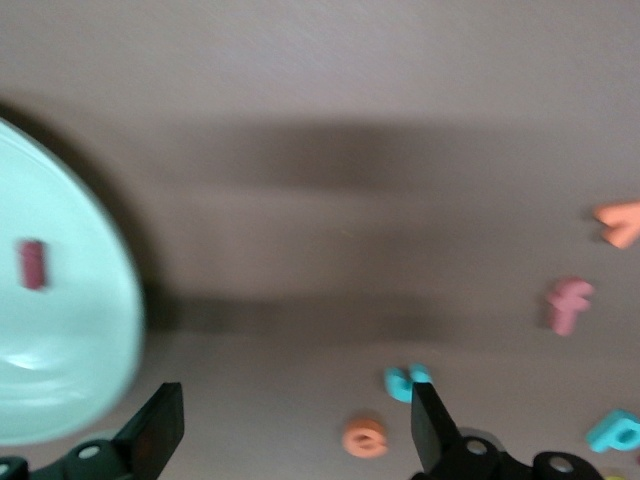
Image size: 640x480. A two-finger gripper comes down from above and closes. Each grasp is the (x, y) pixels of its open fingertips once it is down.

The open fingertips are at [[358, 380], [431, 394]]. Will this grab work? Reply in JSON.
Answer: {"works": true}

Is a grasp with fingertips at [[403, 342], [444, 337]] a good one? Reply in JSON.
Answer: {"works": false, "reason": "misses"}

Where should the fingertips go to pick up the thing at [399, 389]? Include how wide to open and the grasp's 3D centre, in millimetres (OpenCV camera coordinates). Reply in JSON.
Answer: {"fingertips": [[370, 384], [422, 382]], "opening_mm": 31, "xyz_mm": [44, 84, 233]}

